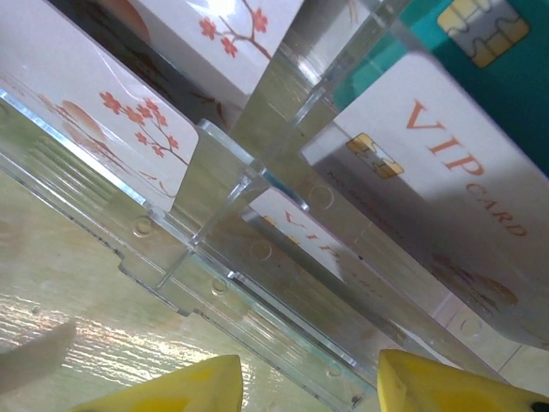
To approach the teal credit card at [524, 56] from the side away from the white VIP card at [54, 69], do I come in from the left or right, in the camera view?
right

Which way, left or right, is the correct direction to pan the camera to centre the white VIP card at [54, 69]?
left

Measuring sideways from the teal credit card at [524, 56], which edge of the frame, left or right, could a ruler reach only in the longest distance?
left

